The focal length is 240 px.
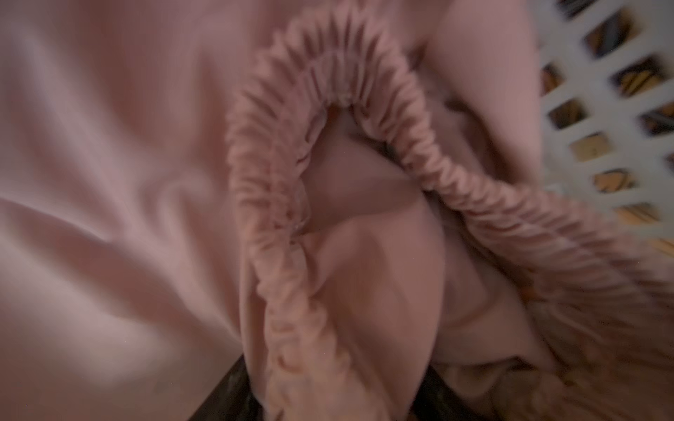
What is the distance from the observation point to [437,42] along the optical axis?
65mm

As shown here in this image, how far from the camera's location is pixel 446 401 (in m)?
0.064

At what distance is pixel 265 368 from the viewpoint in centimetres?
7.2

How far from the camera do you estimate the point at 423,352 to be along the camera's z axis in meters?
0.071

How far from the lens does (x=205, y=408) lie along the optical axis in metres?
0.063

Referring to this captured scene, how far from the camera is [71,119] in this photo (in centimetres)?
7.0

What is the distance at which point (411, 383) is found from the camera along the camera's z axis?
68mm
